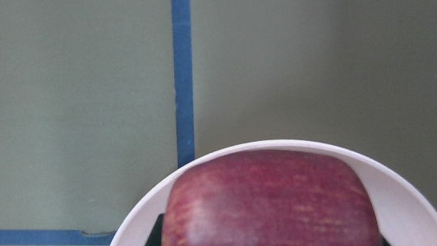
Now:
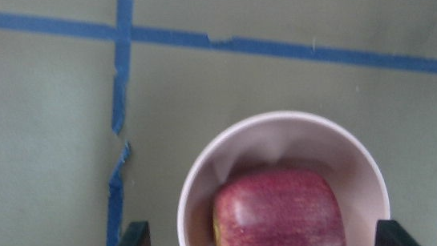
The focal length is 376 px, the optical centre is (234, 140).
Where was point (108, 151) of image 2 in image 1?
out of view
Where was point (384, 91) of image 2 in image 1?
out of view
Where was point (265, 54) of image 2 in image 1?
out of view
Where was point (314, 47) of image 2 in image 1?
out of view
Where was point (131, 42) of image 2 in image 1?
out of view
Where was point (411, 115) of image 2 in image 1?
out of view
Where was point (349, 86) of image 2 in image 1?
out of view
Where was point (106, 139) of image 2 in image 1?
out of view
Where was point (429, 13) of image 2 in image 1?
out of view
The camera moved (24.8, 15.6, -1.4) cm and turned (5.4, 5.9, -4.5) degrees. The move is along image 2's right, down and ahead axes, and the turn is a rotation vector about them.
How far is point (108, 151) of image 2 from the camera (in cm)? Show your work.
Match in image 1: out of view, so can't triangulate
Depth by eye ≈ 25.1 cm
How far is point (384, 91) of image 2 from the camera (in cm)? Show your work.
Match in image 1: out of view, so can't triangulate
Depth by eye ≈ 26.3 cm
